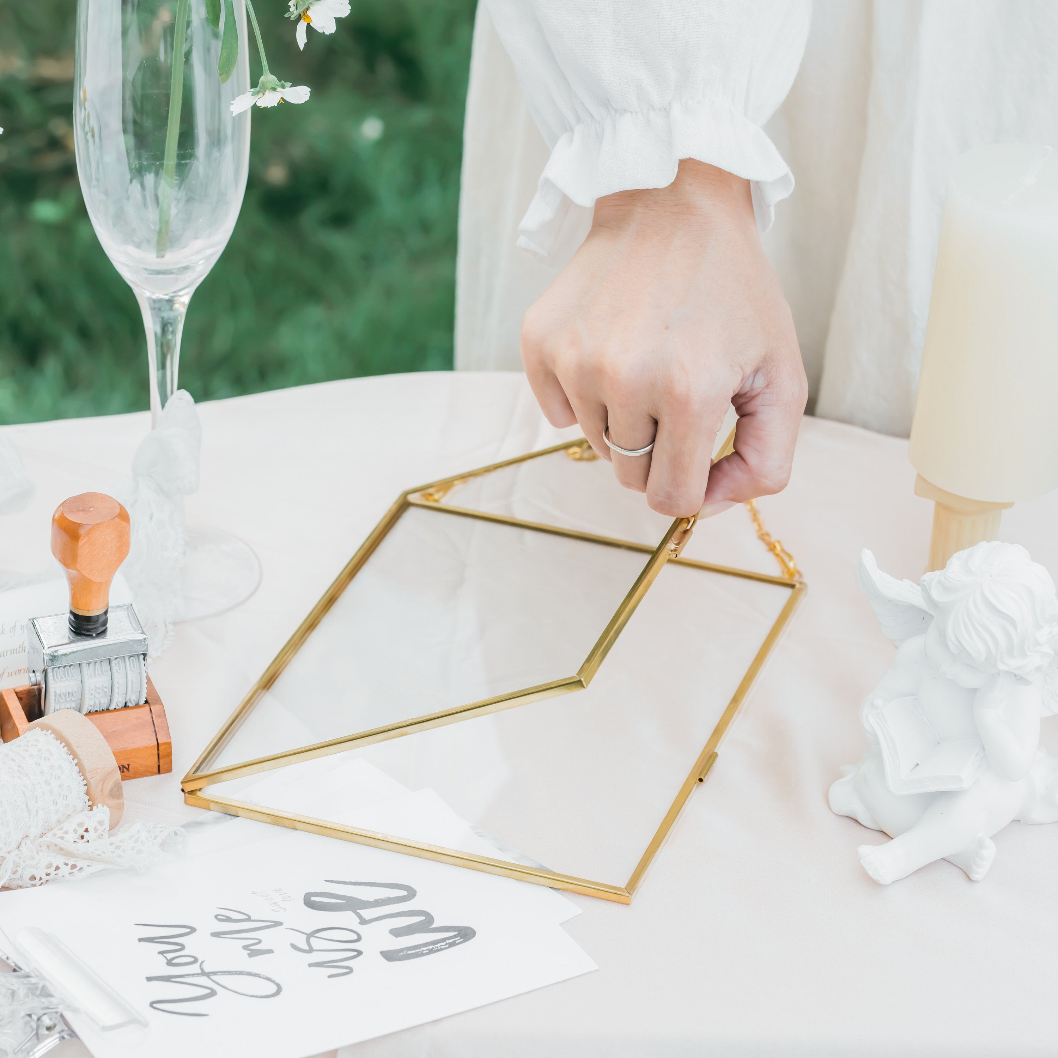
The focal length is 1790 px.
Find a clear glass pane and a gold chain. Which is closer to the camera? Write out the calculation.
Clear glass pane: at (565, 744), depth ≈ 82.5 cm
Gold chain: at (773, 544), depth ≈ 99.8 cm
Depths: 82.5 < 99.8
Answer: clear glass pane
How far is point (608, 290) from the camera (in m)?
0.868
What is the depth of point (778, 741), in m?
0.841
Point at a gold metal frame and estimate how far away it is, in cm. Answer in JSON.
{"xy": [490, 705], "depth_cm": 80.7}
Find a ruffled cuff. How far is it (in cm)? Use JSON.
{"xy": [652, 162], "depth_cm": 88.0}
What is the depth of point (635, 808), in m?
0.795
